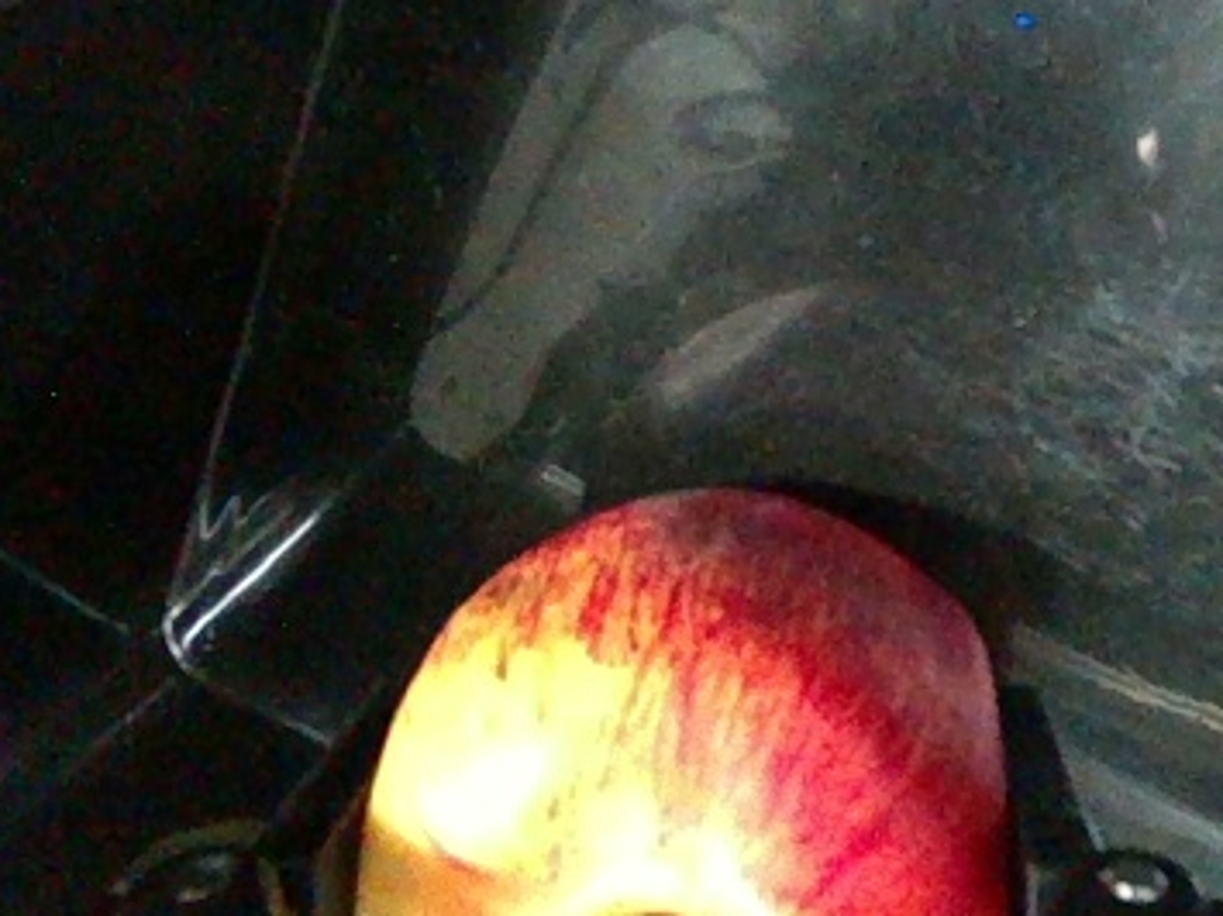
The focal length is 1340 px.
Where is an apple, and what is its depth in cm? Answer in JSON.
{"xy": [683, 852], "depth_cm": 12.0}
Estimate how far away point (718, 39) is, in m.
0.158
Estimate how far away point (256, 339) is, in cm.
18.4
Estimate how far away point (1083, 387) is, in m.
0.160
